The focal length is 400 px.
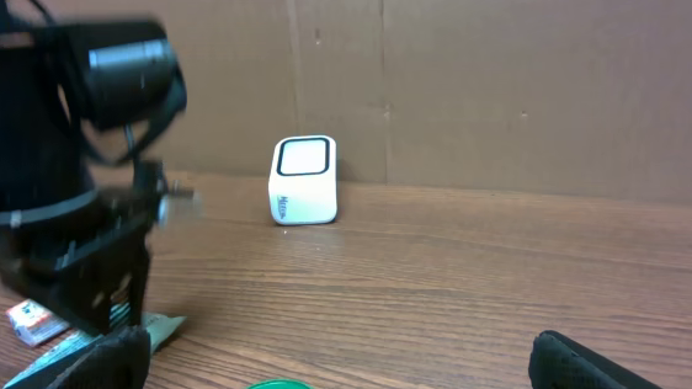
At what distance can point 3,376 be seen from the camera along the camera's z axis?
12.95 inches

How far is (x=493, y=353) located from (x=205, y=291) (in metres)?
0.288

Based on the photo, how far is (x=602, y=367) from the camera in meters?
0.072

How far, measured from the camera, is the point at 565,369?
0.265ft

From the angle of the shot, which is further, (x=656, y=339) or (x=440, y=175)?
(x=440, y=175)

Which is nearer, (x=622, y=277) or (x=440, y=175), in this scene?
(x=622, y=277)

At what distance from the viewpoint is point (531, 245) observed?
1.509ft

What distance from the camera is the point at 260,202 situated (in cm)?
61.8

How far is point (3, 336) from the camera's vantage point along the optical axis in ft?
1.226

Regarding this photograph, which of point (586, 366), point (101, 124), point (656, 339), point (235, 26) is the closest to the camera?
point (586, 366)

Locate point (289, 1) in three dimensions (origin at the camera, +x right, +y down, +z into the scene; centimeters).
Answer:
(-8.2, -28.2, 58.8)

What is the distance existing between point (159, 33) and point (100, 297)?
172mm

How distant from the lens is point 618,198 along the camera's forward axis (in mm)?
553

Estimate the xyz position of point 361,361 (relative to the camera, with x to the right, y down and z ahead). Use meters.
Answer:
(0.013, 0.136, 0.322)

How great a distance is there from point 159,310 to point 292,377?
0.170 meters

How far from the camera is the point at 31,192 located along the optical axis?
22.5 centimetres

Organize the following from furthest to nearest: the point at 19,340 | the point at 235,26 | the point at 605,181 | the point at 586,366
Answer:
1. the point at 235,26
2. the point at 605,181
3. the point at 19,340
4. the point at 586,366

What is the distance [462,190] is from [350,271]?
26.3cm

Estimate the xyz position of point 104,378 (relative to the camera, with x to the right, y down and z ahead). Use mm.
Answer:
(-48, 36, 77)

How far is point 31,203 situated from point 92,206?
0.109 feet

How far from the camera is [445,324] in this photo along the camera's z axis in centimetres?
35.2

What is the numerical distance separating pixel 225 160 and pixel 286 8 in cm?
29.6

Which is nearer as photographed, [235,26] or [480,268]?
[480,268]
